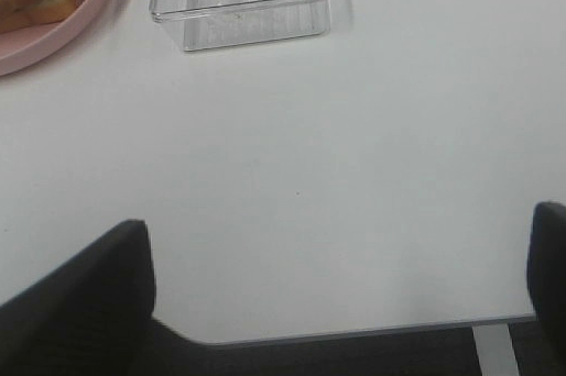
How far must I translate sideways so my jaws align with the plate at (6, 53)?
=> left by 10.3 inches
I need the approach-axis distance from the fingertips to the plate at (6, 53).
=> 13.8 inches
